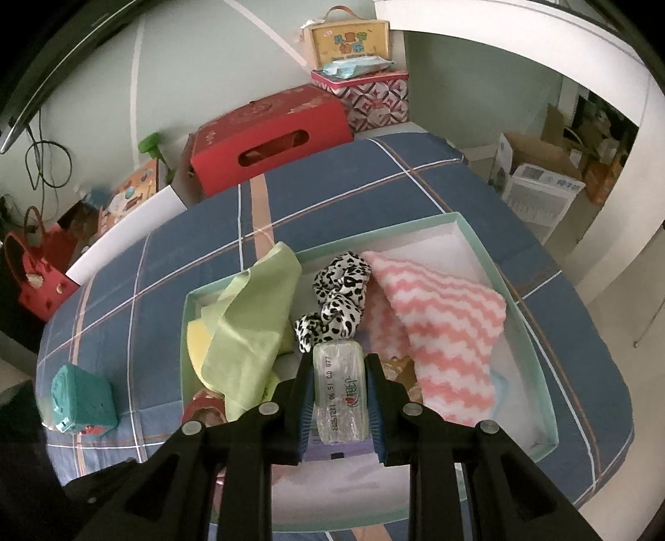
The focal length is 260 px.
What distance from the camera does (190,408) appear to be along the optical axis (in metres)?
0.170

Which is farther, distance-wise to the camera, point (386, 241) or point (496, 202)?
point (496, 202)

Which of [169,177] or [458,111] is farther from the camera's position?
[458,111]

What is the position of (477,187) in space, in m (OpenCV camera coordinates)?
(0.185, -0.139, 0.280)

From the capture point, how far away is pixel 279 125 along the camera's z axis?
1.367 ft

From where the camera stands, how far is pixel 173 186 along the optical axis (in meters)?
0.383

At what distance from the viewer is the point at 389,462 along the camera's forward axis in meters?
0.065

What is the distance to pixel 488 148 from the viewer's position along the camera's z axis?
910 mm

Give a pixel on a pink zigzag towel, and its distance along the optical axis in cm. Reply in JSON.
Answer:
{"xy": [445, 325], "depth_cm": 15.2}

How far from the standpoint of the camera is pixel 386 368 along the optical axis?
18.1cm

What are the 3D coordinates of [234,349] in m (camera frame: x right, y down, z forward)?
(-0.075, 0.041, 0.174)

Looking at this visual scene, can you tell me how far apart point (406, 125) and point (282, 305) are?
0.599m

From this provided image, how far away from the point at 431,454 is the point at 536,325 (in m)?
0.206

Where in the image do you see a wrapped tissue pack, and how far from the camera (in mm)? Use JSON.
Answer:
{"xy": [341, 395], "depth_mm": 106}

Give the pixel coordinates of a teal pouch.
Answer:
(83, 400)

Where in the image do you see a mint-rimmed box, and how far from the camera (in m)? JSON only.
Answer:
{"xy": [478, 244], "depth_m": 0.203}

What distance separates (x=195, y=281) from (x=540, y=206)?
704mm

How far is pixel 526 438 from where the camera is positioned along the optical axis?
5.63 inches

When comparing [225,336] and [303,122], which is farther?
[303,122]

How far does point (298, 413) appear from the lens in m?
0.081

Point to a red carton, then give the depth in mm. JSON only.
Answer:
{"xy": [270, 137], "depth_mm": 427}

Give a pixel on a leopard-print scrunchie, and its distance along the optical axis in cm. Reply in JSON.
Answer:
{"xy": [341, 296], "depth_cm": 18.0}

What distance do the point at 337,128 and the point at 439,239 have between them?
37.1 centimetres
